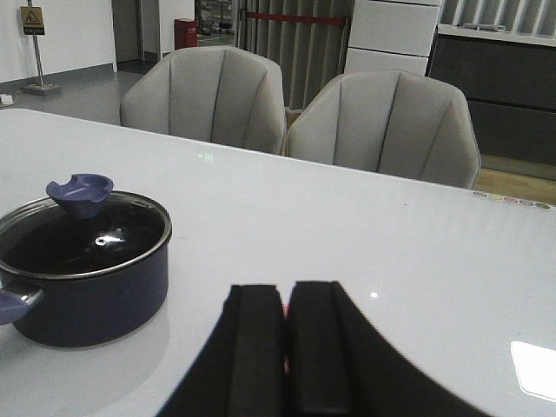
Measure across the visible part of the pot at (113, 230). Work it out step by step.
Real size ≈ 17.0 cm
Opposite edges: (85, 174), (85, 345)
Size in pixels = 345 - 174 = 171 px
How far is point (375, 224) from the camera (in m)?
0.69
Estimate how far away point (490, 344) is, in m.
0.47
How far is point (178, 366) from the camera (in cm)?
41.1
